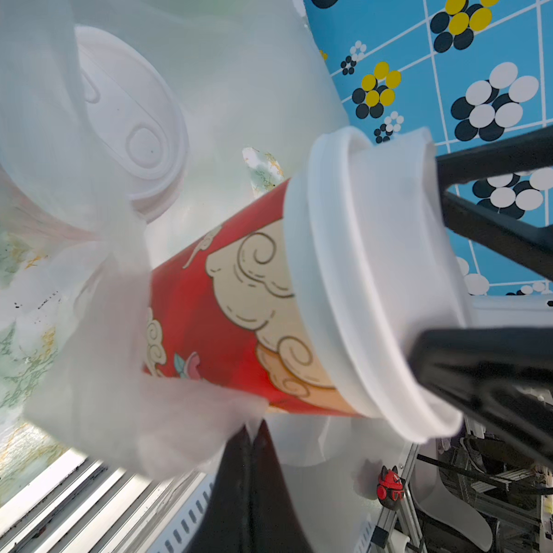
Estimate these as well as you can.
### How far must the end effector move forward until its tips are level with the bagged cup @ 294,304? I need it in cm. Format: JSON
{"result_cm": 0.7}

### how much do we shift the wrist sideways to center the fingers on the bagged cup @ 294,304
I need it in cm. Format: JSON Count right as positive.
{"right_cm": 1.4}

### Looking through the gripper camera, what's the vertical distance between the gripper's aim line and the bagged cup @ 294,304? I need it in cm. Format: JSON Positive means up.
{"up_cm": 4.1}

